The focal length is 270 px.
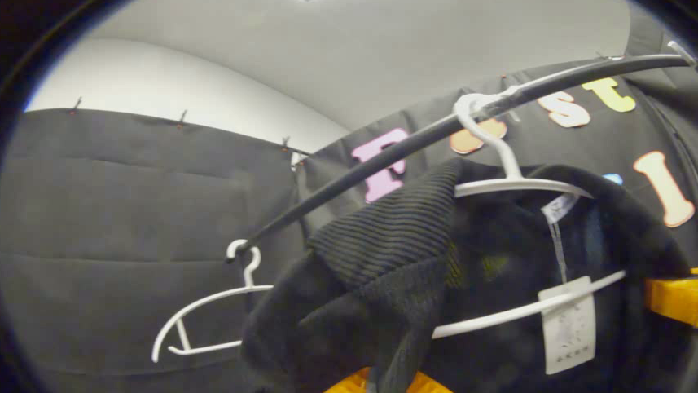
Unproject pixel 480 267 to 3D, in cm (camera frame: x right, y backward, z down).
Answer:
(10.1, -17.5, 5.9)

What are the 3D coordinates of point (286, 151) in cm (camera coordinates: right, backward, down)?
(-36.4, -146.5, -30.3)

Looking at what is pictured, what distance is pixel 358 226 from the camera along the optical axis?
0.456 ft

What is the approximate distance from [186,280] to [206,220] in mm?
280

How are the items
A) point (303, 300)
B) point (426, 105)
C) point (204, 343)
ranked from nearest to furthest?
point (303, 300) → point (204, 343) → point (426, 105)

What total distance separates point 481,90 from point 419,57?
1.29 metres

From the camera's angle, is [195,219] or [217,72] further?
[217,72]

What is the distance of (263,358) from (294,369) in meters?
0.02

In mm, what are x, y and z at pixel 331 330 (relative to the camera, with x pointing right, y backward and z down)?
(-12, -132, 87)

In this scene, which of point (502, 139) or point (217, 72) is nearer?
point (502, 139)

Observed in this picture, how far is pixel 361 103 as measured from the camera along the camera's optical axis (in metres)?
2.54

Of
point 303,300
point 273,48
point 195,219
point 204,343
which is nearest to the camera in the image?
point 303,300

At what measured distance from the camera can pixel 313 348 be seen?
13.2cm

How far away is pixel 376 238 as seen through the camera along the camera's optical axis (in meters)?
0.13

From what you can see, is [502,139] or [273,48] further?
[273,48]

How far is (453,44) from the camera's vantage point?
1809mm

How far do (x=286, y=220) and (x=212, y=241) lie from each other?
26.81 inches

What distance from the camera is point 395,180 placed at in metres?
1.08

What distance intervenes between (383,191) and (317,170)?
41.1cm

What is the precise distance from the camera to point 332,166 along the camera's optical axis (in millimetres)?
1284

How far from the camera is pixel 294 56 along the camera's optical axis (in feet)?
6.40

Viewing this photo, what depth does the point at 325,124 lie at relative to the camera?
256.9 centimetres

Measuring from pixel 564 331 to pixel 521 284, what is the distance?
0.07 metres
